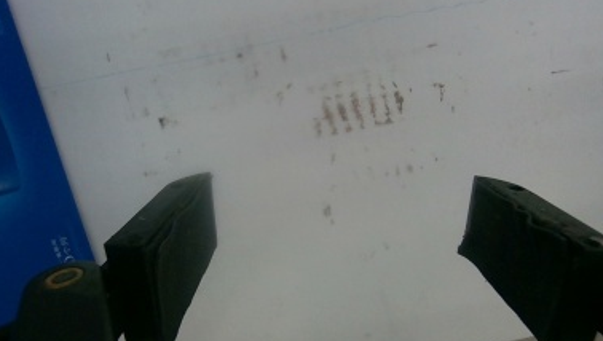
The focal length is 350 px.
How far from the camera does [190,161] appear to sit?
0.267m

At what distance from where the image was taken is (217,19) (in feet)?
0.814

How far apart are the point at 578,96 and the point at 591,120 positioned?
2.4 cm

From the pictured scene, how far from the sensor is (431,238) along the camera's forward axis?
0.964ft

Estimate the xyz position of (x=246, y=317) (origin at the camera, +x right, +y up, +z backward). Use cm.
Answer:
(-4.7, -12.7, -29.8)

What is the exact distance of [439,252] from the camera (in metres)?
0.297

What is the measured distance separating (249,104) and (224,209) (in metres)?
0.085

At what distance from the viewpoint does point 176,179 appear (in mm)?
269

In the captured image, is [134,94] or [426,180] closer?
[134,94]

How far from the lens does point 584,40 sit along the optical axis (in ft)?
0.877

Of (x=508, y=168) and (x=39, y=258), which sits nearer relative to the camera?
(x=39, y=258)

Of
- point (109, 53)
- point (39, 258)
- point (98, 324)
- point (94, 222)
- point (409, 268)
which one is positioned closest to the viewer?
point (98, 324)

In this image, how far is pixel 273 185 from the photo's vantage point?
27.5cm

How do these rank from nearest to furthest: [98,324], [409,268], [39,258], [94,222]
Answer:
[98,324] < [39,258] < [94,222] < [409,268]

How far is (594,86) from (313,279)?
27.8cm

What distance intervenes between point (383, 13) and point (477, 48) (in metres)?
0.079

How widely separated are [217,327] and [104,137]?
18.1cm

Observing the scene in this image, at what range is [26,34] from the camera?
0.242 metres

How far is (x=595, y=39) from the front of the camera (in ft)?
0.878

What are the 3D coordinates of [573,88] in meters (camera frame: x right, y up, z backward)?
(0.219, 0.066, -0.275)

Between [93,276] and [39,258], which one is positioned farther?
[39,258]

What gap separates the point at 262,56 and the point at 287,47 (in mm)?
20

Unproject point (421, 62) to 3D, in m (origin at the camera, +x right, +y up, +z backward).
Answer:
(0.092, 0.082, -0.263)
